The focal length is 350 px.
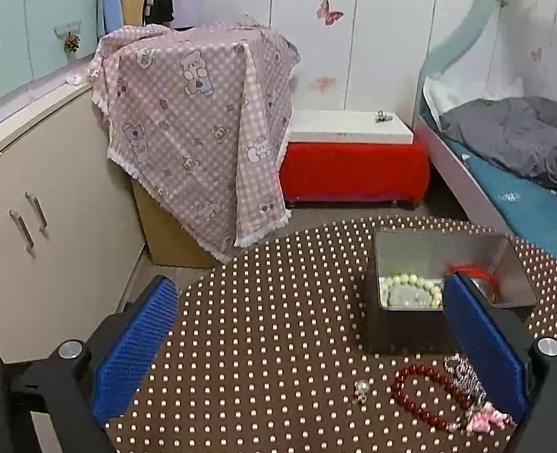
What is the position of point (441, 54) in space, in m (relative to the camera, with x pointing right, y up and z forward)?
(0.797, 0.830, 1.409)

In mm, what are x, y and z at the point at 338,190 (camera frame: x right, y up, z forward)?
(268, 160, 1522)

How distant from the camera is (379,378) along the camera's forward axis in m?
0.259

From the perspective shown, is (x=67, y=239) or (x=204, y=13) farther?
(x=204, y=13)

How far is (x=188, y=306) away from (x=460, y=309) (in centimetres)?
27.1

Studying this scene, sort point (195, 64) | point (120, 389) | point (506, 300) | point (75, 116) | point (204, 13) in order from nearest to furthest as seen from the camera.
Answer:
point (120, 389) < point (506, 300) < point (75, 116) < point (195, 64) < point (204, 13)

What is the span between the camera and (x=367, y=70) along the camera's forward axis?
1515 mm

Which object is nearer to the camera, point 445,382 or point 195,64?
point 445,382

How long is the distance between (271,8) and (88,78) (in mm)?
938

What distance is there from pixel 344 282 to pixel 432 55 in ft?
5.076

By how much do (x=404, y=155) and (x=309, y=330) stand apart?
1.287 metres

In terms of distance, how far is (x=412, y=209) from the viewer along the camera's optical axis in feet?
5.233

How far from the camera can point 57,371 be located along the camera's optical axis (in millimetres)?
64

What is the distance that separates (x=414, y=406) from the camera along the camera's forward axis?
0.234m

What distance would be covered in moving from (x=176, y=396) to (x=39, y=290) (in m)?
0.618

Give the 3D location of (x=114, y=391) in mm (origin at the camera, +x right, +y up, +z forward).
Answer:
(-41, -42, 72)

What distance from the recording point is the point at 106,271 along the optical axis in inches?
39.27

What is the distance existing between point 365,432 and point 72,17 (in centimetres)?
113.6

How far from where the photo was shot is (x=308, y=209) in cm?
160.5

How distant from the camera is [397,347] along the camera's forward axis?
26.7cm

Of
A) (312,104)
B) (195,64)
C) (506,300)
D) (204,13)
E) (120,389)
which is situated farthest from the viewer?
(312,104)

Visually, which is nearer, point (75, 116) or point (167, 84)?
point (75, 116)

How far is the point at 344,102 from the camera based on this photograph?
1.623m
